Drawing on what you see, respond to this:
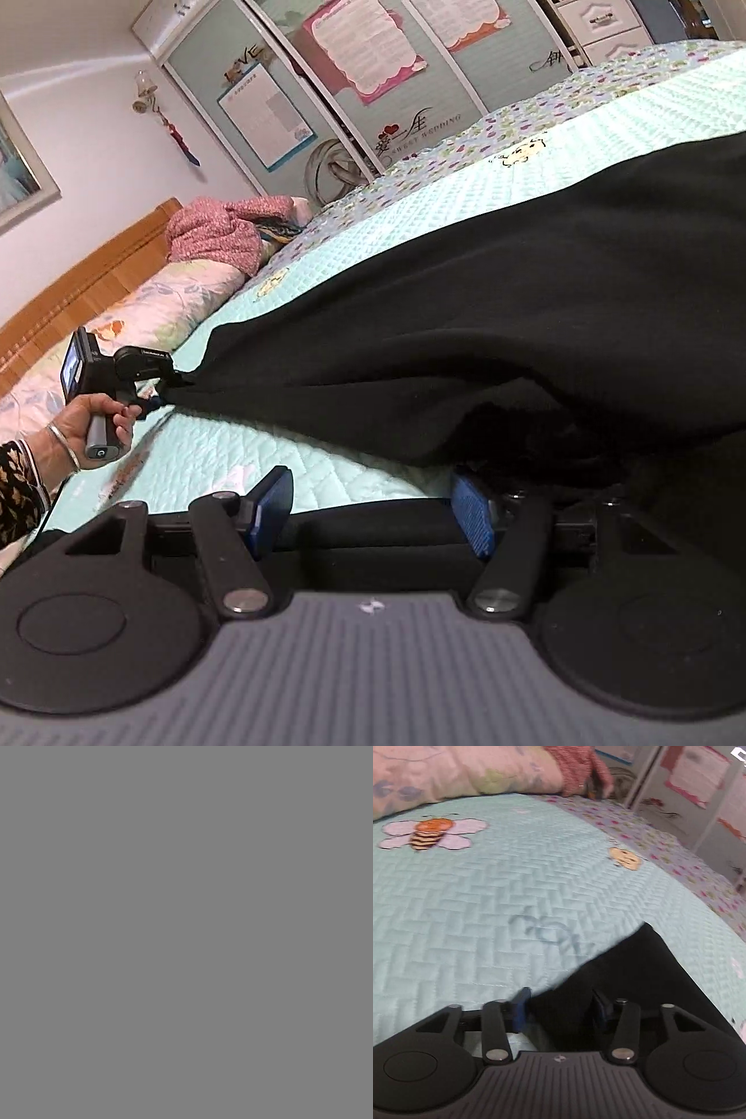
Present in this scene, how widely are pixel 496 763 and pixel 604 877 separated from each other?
17.15 inches

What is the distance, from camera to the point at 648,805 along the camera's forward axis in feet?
5.360

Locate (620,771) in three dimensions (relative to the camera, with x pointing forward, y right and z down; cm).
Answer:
(155.6, 58.2, -156.1)

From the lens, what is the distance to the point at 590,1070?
0.057 m

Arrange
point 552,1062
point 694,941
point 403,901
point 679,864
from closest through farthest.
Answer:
point 552,1062
point 403,901
point 694,941
point 679,864

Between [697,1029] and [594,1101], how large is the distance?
5.9 cm

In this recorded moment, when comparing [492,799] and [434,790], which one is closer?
[434,790]

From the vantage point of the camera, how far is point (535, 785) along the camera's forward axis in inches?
22.86

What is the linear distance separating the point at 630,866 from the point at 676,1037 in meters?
0.453

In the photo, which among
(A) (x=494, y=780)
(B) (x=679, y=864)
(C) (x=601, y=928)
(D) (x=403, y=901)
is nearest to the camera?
(D) (x=403, y=901)

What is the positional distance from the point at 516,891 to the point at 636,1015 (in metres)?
0.218

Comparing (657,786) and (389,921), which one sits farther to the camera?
(657,786)

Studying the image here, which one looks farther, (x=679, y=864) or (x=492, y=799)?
(x=679, y=864)

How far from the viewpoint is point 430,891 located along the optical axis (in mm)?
215

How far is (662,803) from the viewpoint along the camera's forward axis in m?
1.547

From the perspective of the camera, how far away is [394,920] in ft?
0.567

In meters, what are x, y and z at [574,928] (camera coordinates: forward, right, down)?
(0.252, 0.018, -0.005)

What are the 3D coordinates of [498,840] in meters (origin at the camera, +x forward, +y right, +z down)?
(0.343, -0.108, -0.164)

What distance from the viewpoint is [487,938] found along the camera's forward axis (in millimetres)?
202

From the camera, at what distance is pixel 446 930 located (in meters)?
0.190

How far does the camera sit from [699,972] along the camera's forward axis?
0.283m

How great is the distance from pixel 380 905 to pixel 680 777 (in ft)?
7.195

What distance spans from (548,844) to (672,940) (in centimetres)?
28.5
